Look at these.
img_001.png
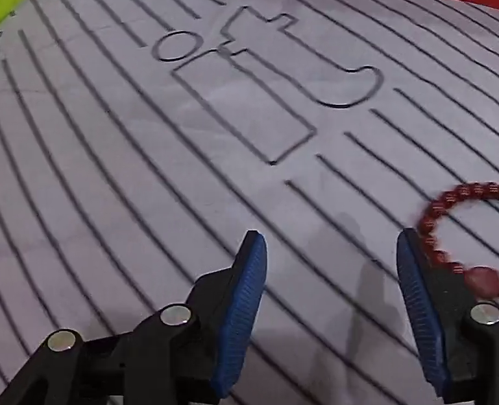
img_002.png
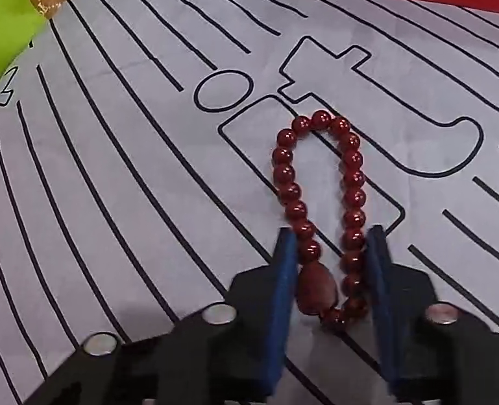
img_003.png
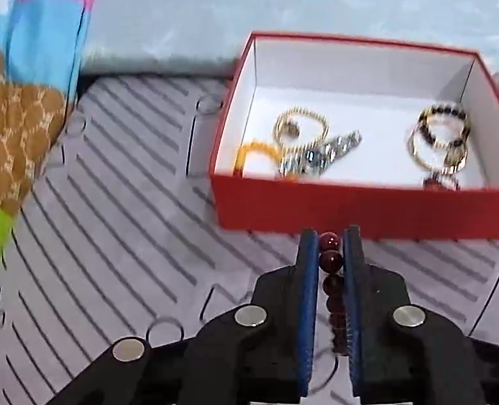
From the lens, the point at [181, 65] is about 0.40 meters away.
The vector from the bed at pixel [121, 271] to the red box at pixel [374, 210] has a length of 0.19 meters.
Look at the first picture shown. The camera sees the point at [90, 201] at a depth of 0.17 meters.
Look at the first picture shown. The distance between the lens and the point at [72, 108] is 0.19 meters.
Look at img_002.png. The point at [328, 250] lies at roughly 0.13 meters from the camera.
